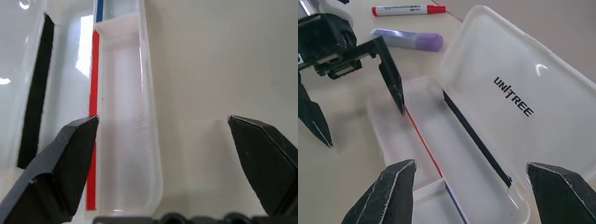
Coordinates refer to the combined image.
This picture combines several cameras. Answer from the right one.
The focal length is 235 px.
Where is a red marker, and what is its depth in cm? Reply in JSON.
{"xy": [408, 10], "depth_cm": 39.4}
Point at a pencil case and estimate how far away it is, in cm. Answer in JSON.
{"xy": [547, 113], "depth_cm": 18.3}
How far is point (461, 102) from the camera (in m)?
0.255
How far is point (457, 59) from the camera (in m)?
0.257
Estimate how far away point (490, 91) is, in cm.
22.4
